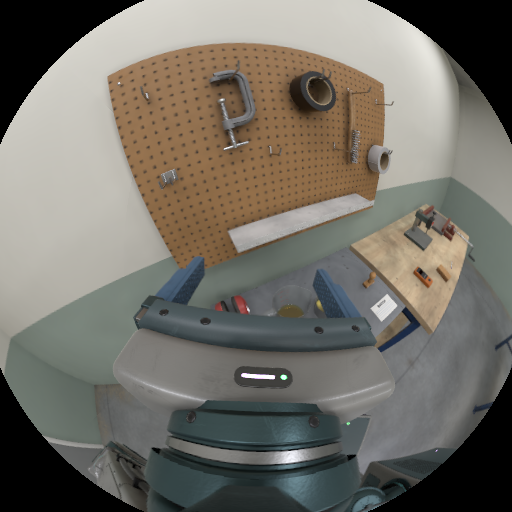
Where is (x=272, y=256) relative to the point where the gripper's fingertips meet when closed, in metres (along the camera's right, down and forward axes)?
(0.060, -0.014, 0.485)

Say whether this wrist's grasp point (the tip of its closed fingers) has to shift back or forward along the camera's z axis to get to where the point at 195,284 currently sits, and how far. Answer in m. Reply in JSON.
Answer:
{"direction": "back", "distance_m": 0.025}

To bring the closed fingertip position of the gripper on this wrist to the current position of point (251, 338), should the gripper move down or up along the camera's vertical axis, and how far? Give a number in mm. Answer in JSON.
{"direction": "down", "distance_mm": 17}

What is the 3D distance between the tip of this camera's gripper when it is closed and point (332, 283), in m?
0.069

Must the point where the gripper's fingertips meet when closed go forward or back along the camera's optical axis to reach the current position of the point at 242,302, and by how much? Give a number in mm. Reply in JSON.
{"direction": "forward", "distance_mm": 423}

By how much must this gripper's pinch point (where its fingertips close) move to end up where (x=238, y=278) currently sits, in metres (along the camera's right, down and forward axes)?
(-0.073, 0.072, 0.488)

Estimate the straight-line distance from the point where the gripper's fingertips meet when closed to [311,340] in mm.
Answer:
105

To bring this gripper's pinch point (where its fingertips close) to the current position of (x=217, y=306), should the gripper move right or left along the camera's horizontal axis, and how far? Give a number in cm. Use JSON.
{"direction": "left", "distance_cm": 14.4}

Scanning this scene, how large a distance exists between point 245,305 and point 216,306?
4.22 inches

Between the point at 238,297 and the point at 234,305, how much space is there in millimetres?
38

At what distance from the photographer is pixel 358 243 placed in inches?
32.66

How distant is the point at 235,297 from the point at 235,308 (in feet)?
0.151

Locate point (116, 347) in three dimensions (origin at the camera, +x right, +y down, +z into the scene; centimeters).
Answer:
(-81.0, 53.1, 63.4)

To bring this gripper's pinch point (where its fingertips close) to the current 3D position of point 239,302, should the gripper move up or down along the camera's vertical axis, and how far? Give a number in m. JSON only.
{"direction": "down", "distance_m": 0.150}

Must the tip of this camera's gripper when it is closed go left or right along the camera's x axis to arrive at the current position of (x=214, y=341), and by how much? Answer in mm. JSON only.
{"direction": "left", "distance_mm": 20}

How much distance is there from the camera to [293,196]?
48.7 cm

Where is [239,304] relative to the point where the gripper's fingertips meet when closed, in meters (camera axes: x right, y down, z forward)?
(-0.063, 0.156, 0.416)

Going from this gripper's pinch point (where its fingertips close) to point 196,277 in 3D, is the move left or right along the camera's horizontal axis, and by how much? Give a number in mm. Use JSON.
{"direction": "left", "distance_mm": 55}

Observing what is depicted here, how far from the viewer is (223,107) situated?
0.250 metres

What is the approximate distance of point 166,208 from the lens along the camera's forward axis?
36.3 cm
